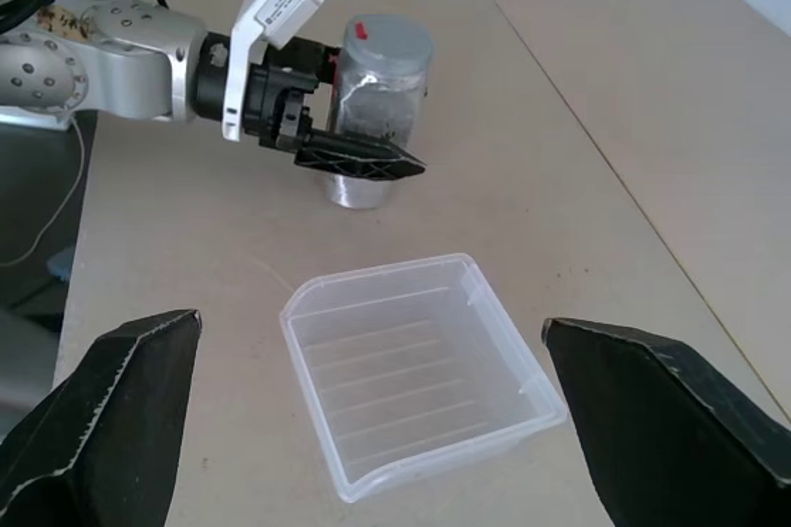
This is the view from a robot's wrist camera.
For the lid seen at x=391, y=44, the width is 4.9 centimetres.
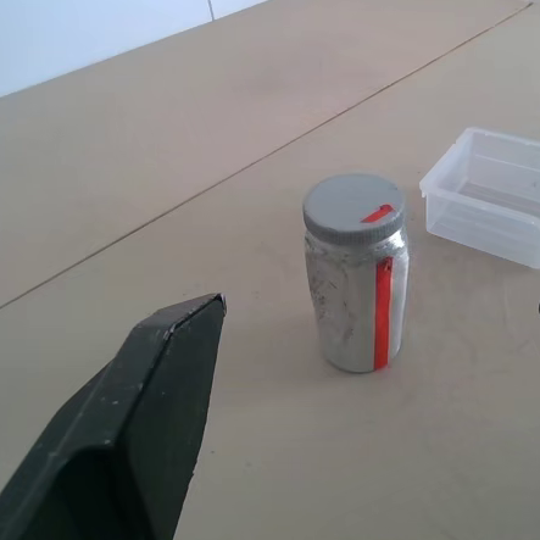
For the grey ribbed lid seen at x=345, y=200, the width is 4.6 centimetres.
